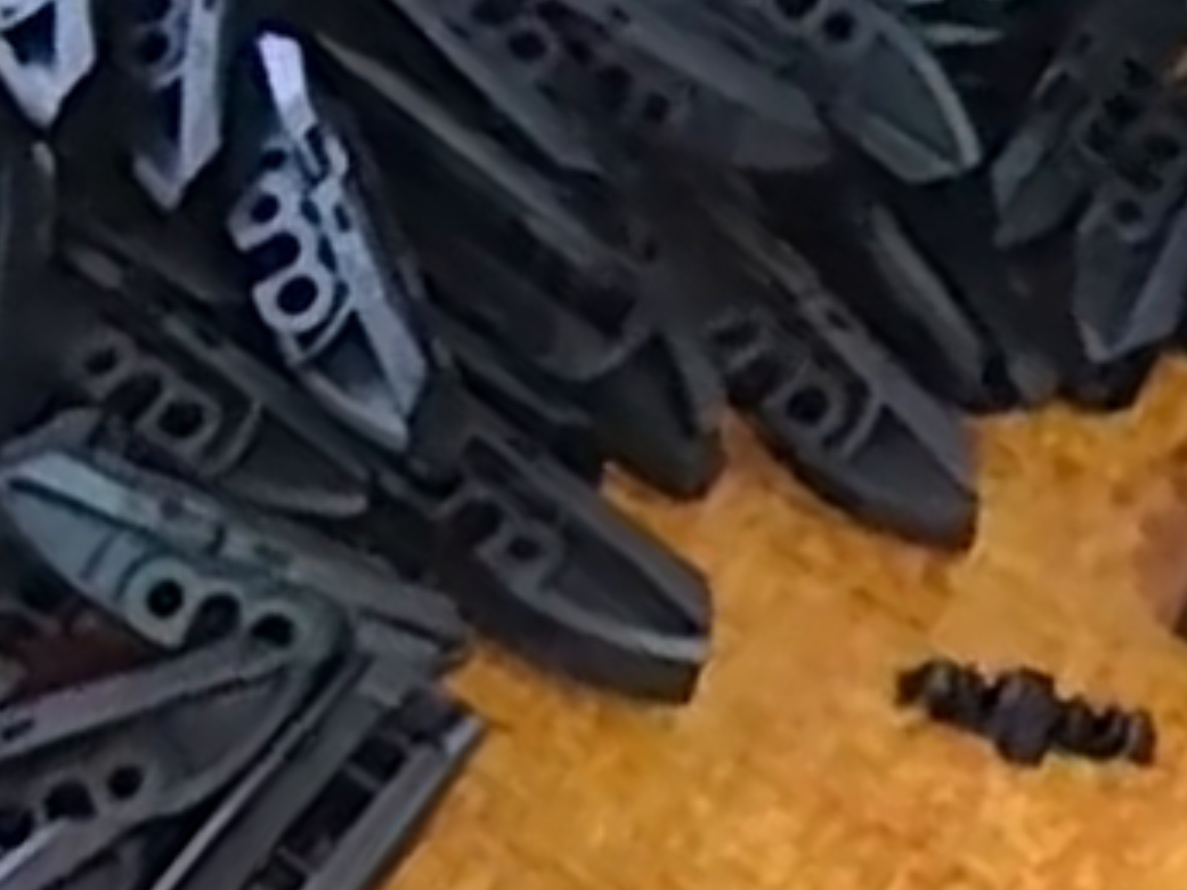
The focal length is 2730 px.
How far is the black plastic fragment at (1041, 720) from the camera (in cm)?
39.3
